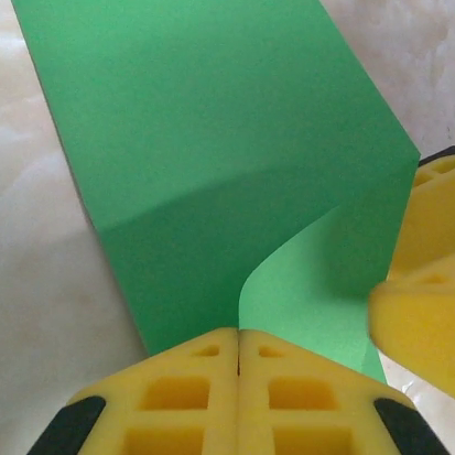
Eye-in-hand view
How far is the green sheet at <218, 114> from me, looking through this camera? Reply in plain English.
I'd say 13.5 centimetres.

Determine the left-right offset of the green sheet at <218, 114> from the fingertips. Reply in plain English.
For the green sheet at <218, 114>: 0.6 centimetres left.

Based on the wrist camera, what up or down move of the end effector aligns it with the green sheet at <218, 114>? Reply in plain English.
3.5 centimetres up.

